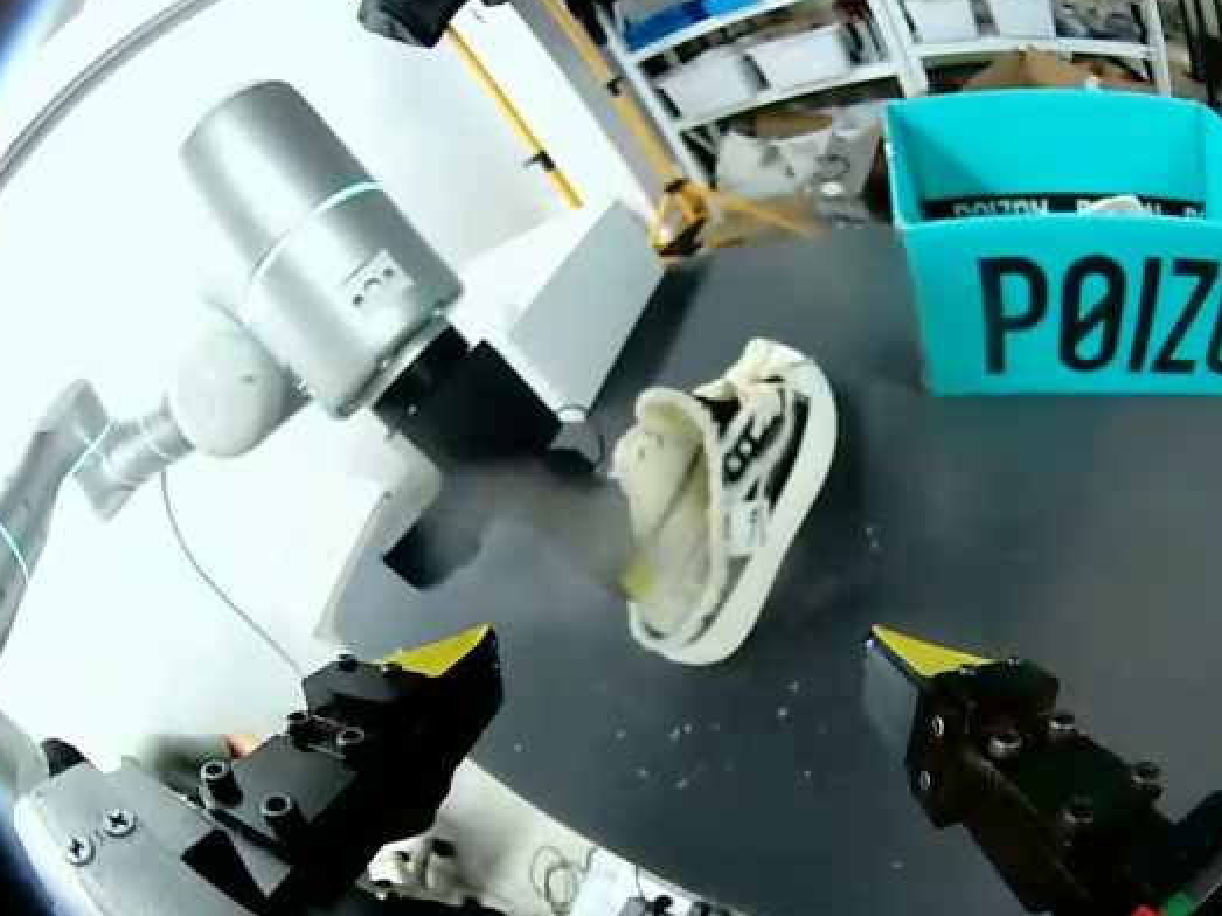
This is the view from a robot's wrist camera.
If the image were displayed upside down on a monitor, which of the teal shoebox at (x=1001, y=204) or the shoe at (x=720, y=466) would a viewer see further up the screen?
The shoe
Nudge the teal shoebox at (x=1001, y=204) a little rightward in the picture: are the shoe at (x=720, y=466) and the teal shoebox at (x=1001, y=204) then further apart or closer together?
Further apart
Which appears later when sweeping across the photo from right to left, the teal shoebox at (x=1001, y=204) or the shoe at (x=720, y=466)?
The shoe
